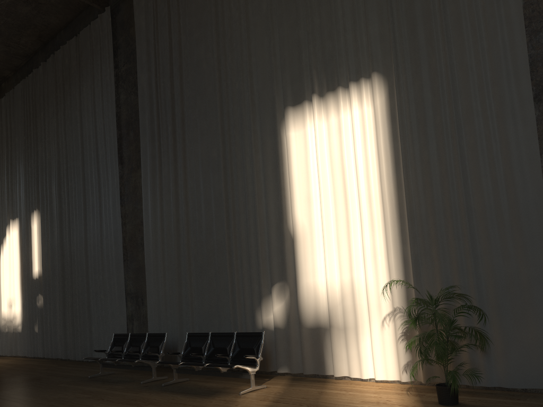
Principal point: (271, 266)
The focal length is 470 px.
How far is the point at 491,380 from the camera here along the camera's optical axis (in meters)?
5.64

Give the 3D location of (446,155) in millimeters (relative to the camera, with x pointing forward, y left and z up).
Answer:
(5972, -2239, 1423)

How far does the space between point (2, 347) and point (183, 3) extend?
39.7 feet

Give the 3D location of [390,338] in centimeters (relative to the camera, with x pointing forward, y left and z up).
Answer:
(651, -166, -101)

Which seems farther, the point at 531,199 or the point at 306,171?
the point at 306,171

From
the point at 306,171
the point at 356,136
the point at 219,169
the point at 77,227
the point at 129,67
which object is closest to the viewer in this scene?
the point at 356,136

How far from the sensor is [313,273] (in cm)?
733

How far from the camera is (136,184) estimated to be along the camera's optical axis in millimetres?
10821

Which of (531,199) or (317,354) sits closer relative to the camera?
(531,199)

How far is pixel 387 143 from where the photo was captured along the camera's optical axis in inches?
258

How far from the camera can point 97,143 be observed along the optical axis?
38.3ft

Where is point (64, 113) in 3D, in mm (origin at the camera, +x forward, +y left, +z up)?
(12773, 5661, 4191)

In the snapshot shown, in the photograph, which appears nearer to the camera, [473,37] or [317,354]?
[473,37]

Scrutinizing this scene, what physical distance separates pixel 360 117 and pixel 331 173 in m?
0.91

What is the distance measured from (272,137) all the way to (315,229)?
1862 millimetres

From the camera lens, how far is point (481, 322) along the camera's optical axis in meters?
5.71

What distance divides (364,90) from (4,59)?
13059 millimetres

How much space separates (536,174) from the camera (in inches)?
211

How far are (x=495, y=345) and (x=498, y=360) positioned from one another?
18 centimetres

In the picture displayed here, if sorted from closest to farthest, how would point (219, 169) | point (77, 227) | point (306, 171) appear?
point (306, 171) < point (219, 169) < point (77, 227)

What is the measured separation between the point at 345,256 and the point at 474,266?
1868 millimetres

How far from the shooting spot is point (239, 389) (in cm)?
695

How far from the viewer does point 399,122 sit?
20.9 feet
